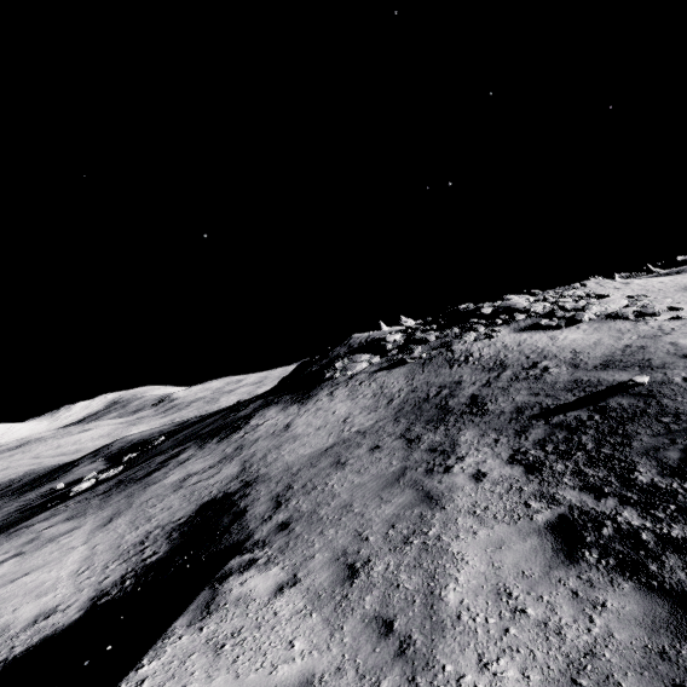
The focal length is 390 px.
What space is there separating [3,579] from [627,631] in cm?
1245

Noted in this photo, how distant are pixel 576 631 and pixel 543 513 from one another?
90.8 inches

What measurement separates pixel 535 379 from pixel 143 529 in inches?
505

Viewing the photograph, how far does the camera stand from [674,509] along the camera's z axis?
5.32 metres

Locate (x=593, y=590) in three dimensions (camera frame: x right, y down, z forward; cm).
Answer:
(274, 273, 417)

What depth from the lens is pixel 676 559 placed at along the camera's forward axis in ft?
14.4

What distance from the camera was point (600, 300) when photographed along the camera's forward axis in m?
20.6

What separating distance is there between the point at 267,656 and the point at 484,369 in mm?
13700

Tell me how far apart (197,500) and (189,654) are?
7524 millimetres

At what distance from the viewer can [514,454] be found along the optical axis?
8355 mm

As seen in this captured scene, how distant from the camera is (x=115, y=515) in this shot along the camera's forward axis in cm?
1157

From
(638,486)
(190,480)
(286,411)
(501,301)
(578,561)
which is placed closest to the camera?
(578,561)

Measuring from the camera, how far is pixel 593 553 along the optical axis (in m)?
4.77

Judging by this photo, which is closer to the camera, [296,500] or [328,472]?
[296,500]

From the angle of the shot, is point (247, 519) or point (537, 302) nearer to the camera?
point (247, 519)

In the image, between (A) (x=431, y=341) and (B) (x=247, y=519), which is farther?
(A) (x=431, y=341)

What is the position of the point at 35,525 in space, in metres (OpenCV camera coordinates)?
(-9.84, 5.86, 12.07)

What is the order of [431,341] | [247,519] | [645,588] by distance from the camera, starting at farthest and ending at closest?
[431,341], [247,519], [645,588]

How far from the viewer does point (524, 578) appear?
4561 mm

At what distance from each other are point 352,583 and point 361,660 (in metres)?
1.38

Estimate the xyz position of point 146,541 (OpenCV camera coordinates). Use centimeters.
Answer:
(-505, 511, 972)

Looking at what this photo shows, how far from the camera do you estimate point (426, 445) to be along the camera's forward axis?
1041 centimetres

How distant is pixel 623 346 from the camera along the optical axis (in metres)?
14.5
